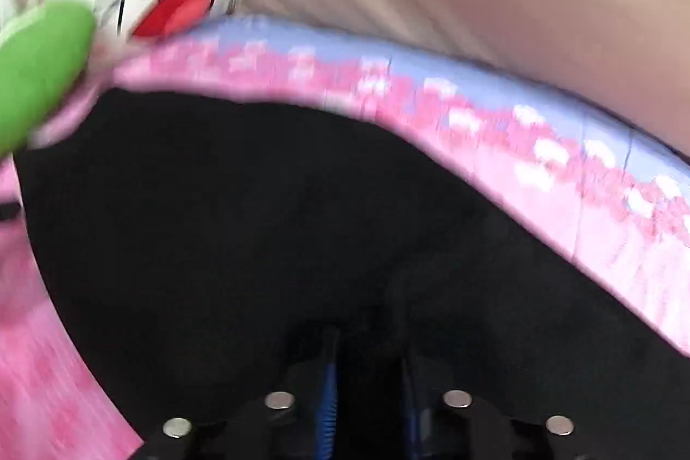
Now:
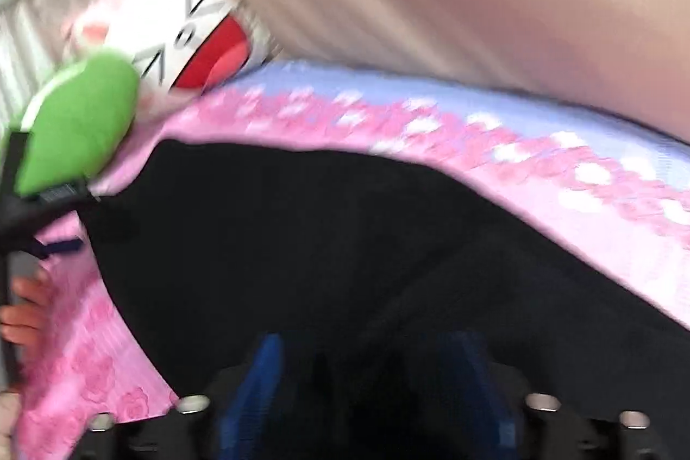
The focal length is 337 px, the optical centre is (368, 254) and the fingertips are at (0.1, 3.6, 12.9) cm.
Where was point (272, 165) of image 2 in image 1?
[215, 119]
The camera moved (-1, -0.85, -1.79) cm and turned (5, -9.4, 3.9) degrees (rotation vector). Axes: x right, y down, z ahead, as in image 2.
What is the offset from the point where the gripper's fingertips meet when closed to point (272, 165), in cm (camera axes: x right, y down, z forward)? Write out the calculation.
In image 1: (215, 119)
Lens distortion: too large to triangulate
Estimated depth ≈ 27.1 cm
Right of the camera ≈ -8.1 cm
Down from the camera ≈ -7.6 cm
Offset = (right, down, depth) - fingertips = (-8.1, -7.6, 27.1) - (0.1, 3.6, 12.9) = (-8.2, -11.2, 14.2) cm
Between the fingers? no
